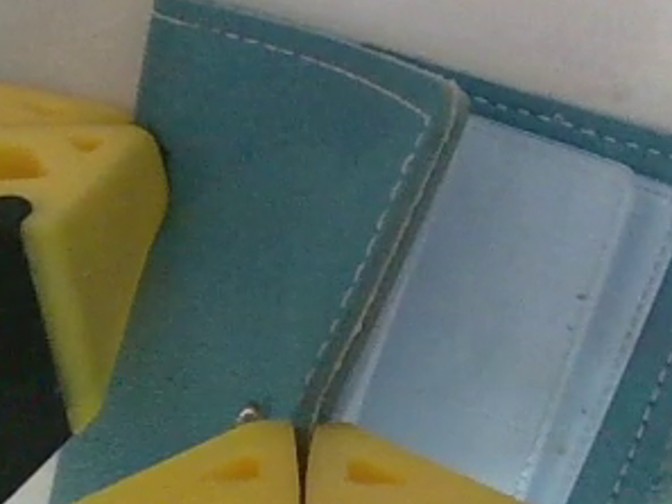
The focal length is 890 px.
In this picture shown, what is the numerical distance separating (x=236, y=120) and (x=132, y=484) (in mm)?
62

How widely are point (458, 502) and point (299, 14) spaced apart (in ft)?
0.25

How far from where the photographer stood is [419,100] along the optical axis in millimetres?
114

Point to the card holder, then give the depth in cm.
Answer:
[254,175], 12.6 cm

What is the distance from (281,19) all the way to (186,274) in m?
0.04

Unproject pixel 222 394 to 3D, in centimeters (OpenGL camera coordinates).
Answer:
(-1.7, -2.1, -13.4)

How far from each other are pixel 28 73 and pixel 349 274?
0.207ft

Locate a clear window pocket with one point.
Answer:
(514, 299)

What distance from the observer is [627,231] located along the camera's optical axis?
0.13 metres

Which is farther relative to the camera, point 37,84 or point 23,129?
point 37,84

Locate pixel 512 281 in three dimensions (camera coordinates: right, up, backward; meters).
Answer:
(0.025, -0.004, -0.132)

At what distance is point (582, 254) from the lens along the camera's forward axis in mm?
128

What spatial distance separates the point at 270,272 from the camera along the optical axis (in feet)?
0.42

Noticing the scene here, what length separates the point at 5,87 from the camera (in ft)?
0.43

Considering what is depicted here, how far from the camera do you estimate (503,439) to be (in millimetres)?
139

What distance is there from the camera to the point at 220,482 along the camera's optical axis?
3.14 inches

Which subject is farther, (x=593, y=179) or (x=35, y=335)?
(x=593, y=179)

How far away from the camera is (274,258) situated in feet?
0.42
